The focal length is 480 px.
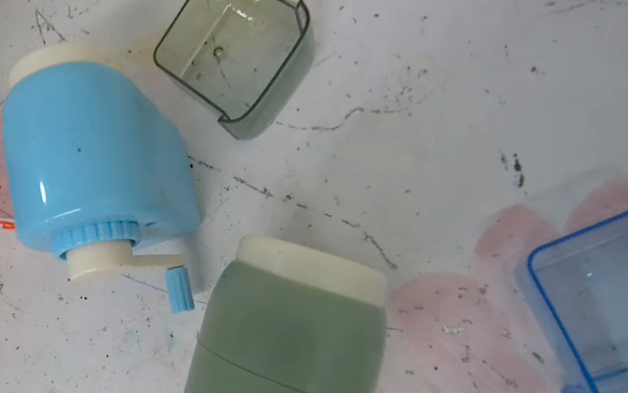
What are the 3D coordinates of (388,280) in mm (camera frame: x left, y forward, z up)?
(-29, 222, -34)

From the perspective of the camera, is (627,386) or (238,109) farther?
(238,109)

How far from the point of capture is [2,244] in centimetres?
23.9

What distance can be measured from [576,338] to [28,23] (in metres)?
0.303

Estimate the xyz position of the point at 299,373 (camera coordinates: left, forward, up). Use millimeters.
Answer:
(5, 136, -46)

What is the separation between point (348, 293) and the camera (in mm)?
145

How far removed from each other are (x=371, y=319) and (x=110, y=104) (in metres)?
0.111

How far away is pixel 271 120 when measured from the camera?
238 mm

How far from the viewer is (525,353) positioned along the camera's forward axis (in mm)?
214

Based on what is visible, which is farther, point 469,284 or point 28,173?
point 469,284

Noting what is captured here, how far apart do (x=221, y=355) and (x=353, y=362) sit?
3.8 cm

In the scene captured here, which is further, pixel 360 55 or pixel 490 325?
pixel 360 55

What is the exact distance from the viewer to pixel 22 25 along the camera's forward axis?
0.261 m

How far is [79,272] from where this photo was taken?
16.2cm

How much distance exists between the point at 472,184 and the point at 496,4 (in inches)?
2.80

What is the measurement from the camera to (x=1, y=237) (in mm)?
240

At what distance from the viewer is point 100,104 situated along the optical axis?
0.535 feet

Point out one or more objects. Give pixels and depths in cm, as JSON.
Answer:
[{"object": "mat", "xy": [463, 160], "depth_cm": 22.8}]
